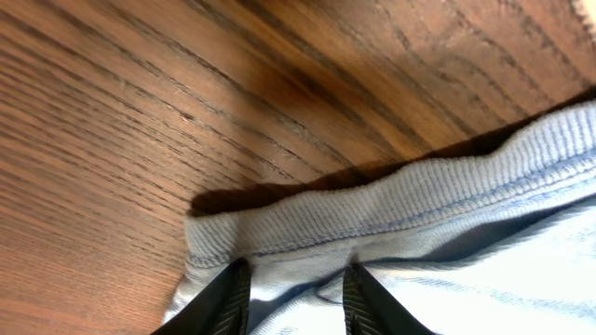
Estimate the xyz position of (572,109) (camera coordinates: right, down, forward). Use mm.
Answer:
(55, -12, 60)

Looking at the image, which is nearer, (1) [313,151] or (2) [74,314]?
(1) [313,151]

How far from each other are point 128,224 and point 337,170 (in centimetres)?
6.5

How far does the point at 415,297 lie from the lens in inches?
4.24

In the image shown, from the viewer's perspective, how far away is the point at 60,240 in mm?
97

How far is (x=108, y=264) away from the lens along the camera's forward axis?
0.345 feet

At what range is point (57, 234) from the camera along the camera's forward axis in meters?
0.09

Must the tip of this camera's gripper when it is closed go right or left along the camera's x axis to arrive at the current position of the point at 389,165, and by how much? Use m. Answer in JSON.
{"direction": "right", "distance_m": 0.023}

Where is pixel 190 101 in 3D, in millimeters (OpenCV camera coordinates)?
(-23, -14, 63)

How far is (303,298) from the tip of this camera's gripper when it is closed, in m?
0.02

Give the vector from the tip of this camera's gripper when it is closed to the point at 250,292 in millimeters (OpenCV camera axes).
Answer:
(-15, 8, 5)

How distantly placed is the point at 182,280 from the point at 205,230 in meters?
0.04

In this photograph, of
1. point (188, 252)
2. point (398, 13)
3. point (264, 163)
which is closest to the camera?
point (398, 13)

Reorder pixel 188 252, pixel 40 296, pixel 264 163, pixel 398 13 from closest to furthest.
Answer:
pixel 398 13, pixel 264 163, pixel 188 252, pixel 40 296

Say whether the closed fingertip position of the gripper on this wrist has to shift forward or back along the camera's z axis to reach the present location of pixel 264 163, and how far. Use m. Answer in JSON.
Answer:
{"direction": "back", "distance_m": 0.022}

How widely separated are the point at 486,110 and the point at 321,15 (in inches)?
1.52

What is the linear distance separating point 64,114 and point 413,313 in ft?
0.42

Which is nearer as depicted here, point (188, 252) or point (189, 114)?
point (189, 114)

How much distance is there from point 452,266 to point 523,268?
0.075 feet

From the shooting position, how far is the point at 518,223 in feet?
0.27

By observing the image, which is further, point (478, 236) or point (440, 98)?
point (478, 236)

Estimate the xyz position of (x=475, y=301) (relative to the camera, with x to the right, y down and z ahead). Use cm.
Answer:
(6.5, 4.9, 11.0)

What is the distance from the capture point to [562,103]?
6.0cm

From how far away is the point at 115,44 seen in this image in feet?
0.18

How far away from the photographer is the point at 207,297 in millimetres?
67

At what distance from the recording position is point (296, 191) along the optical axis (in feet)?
0.26

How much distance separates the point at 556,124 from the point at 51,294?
0.17 metres
